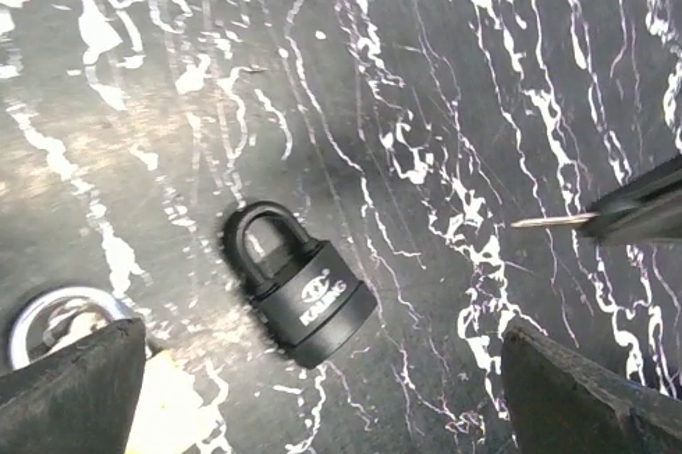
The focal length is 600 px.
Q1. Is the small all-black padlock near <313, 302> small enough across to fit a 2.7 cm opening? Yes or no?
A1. No.

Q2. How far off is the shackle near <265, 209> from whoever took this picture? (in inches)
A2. 12.6 in or so.

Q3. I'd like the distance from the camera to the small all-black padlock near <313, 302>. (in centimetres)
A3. It's 32.0 cm away.

